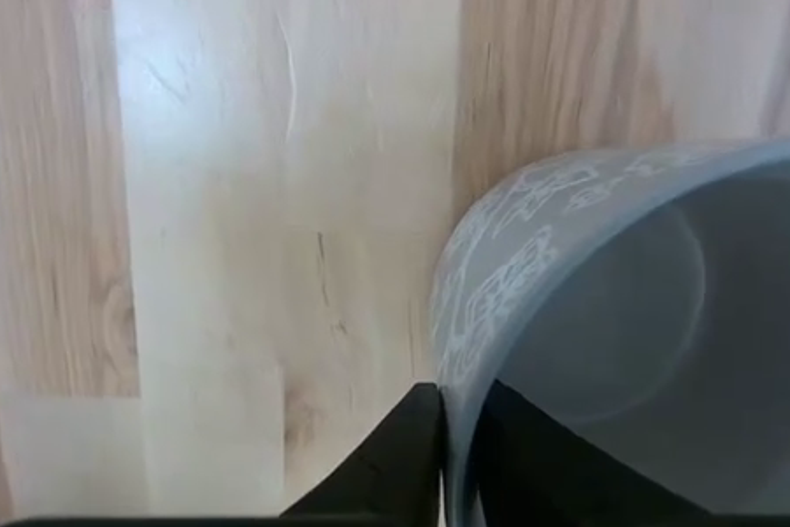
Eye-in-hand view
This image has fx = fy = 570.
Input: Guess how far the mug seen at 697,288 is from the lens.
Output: 16.4 cm
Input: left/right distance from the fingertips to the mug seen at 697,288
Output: right 7.6 cm
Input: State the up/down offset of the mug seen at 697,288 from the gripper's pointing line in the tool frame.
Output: up 0.4 cm
